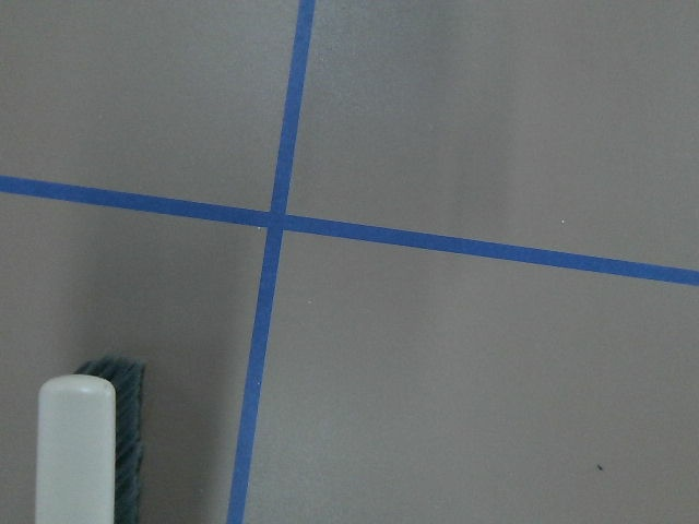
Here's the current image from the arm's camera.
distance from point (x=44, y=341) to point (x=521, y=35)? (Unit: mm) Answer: Around 364 mm.
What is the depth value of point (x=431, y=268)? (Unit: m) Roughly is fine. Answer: Around 0.33 m.
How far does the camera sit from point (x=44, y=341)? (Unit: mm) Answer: Around 310 mm.
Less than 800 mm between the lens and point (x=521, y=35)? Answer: Yes.
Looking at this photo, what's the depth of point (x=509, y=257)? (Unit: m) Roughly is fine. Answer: Around 0.33 m.
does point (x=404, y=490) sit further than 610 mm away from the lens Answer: No.
